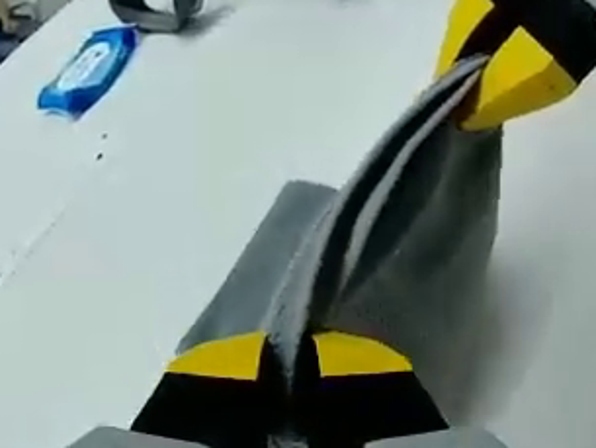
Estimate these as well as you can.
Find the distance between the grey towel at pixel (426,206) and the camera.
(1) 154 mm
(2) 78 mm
1
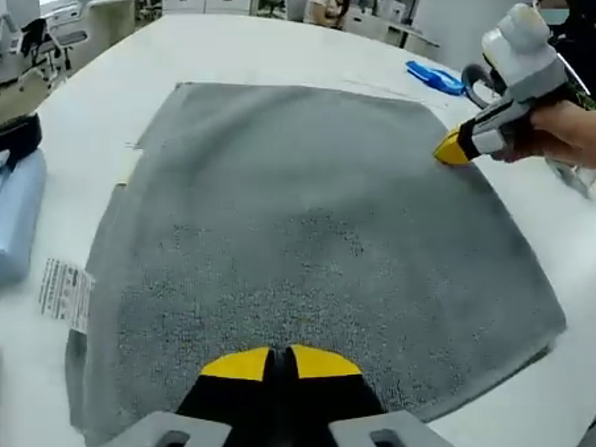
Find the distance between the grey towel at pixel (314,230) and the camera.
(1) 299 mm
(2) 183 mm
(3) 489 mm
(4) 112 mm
2
